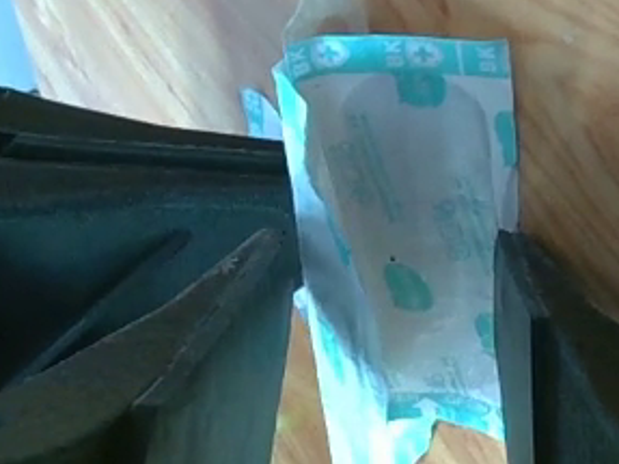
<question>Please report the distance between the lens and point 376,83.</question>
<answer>13.8 centimeters.</answer>
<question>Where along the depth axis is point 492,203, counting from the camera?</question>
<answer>14.3 centimeters.</answer>
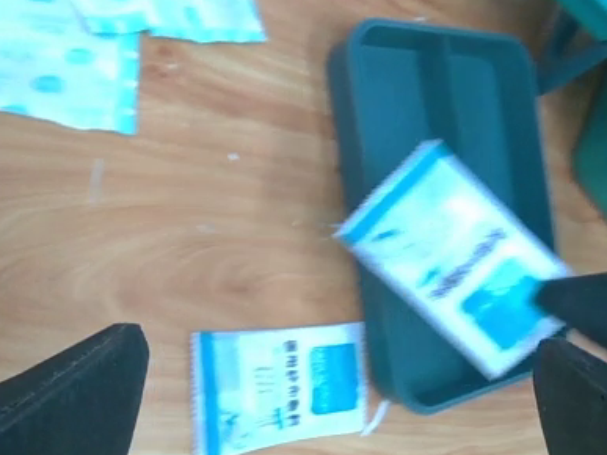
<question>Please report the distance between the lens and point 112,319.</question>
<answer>29.8 centimeters.</answer>
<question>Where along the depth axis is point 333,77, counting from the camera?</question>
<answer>37.5 centimeters.</answer>
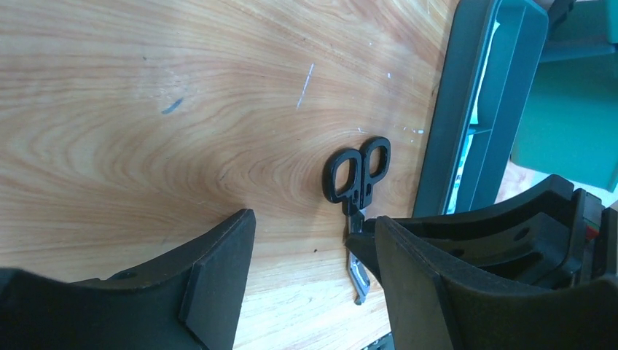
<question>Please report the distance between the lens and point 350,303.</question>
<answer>25.6 centimeters.</answer>
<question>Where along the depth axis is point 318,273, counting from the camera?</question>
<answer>21.1 centimeters.</answer>
